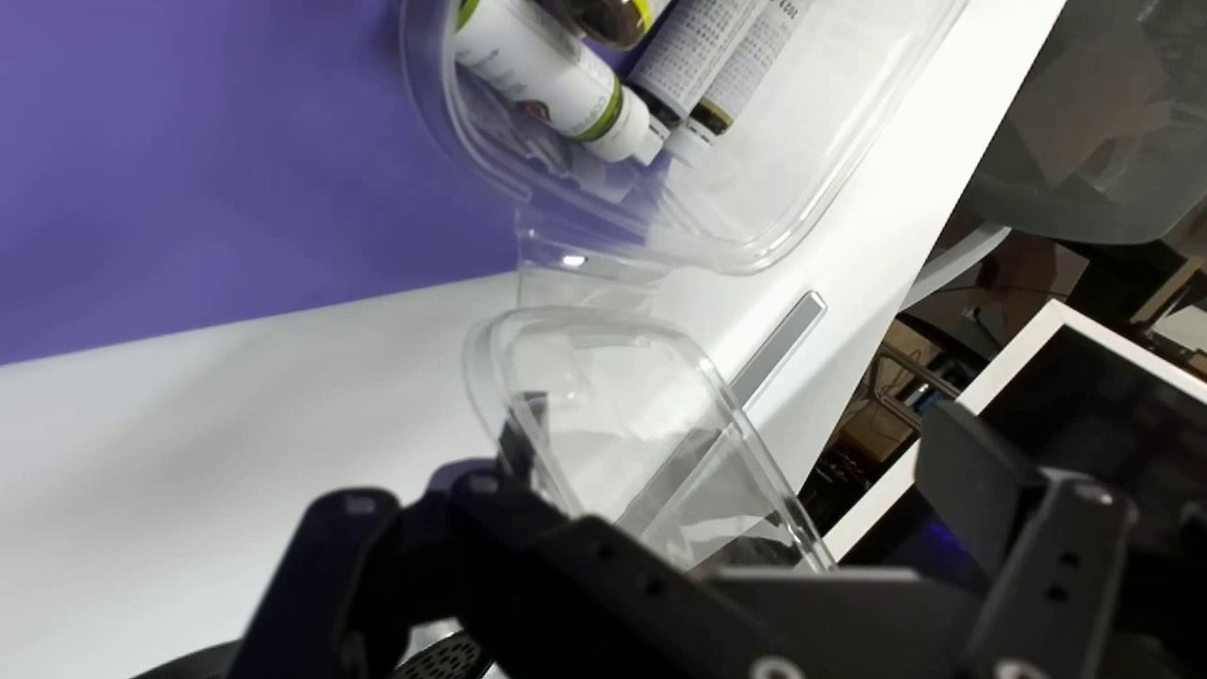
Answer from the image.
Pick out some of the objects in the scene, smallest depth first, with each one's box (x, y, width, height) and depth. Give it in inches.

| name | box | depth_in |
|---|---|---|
| purple mat | [0, 0, 516, 363] | 6.4 |
| white bottle | [455, 0, 194, 162] | 7.0 |
| white bottle | [627, 0, 141, 141] | 8.7 |
| white bottle | [666, 0, 139, 166] | 9.6 |
| black monitor | [841, 317, 366, 273] | 17.6 |
| grey metal strip | [731, 291, 96, 115] | 18.2 |

